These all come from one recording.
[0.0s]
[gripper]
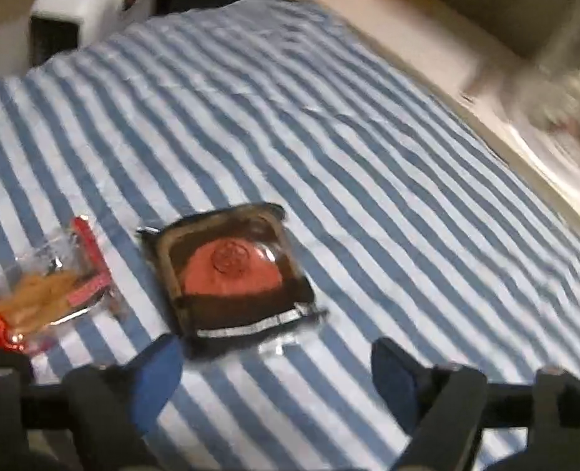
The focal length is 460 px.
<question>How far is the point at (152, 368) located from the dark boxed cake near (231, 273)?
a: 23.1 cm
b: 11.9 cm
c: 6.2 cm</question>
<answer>b</answer>
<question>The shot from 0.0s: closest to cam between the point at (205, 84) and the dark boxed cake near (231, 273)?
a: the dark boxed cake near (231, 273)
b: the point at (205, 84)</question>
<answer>a</answer>
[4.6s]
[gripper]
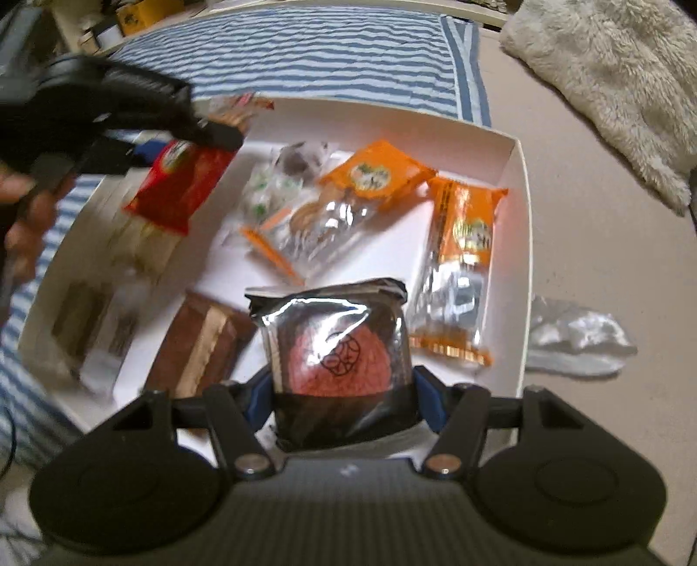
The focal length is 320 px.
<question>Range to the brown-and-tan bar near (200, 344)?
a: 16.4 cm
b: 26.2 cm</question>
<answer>a</answer>
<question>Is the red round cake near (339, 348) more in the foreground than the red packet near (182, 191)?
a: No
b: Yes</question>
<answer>b</answer>
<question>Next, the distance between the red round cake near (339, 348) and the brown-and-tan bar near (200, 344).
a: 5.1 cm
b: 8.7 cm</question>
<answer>b</answer>
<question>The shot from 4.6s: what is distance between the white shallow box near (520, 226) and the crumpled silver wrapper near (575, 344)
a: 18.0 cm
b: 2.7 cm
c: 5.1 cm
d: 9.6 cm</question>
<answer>d</answer>
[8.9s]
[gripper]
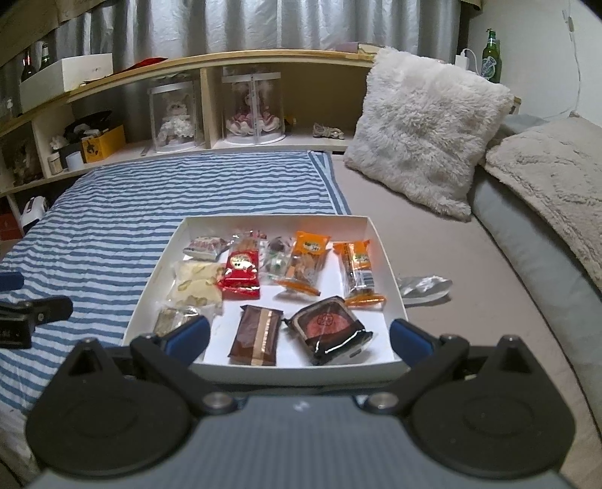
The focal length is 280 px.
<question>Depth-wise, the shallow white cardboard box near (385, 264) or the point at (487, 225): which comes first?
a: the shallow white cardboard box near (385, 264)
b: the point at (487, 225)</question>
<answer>a</answer>
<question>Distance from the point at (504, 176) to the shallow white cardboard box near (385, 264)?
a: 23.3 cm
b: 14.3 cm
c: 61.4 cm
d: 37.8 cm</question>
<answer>d</answer>
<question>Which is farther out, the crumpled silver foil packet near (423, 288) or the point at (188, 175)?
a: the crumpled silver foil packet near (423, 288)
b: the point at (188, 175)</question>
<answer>b</answer>
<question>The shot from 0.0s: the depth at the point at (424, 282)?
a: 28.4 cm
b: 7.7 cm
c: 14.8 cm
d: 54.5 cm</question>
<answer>a</answer>
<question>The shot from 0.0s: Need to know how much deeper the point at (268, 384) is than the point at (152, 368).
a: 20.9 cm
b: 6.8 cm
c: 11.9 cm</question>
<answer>c</answer>
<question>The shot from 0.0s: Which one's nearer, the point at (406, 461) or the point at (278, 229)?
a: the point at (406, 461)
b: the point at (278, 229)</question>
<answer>a</answer>
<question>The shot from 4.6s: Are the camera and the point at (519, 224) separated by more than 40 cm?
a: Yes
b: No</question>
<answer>b</answer>
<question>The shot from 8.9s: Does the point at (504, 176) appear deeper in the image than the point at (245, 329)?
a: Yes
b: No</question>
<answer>a</answer>
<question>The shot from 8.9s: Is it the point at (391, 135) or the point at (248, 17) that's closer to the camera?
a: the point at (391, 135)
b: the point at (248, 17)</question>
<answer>a</answer>
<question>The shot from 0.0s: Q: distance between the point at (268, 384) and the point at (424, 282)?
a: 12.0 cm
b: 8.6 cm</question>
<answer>a</answer>
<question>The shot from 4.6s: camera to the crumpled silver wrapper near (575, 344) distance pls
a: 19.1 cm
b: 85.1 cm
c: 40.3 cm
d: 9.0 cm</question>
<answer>a</answer>
